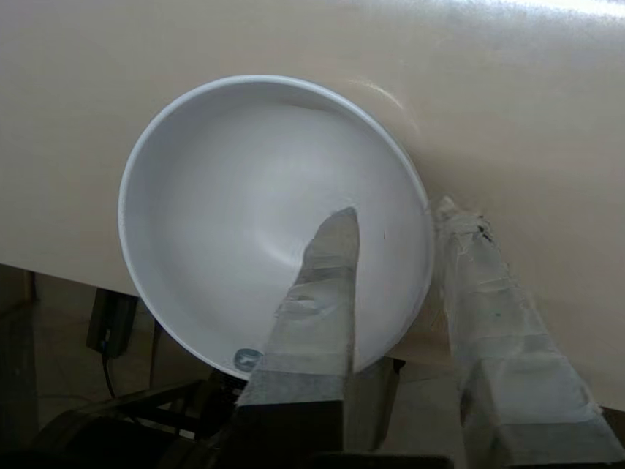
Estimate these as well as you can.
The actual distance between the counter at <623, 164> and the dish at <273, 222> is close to 15.4 cm.
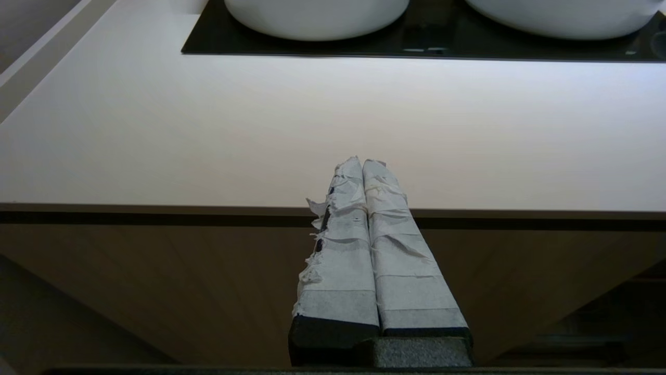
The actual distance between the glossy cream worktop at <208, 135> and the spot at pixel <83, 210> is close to 9.5 cm.
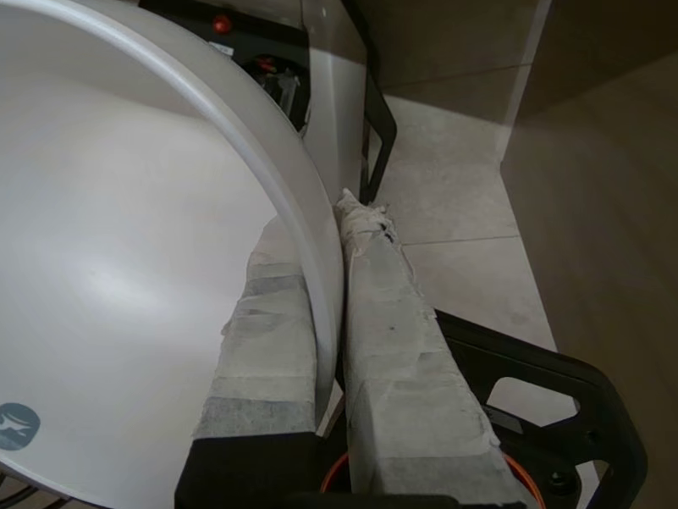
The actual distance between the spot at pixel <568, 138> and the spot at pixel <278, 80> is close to 41.2 cm.
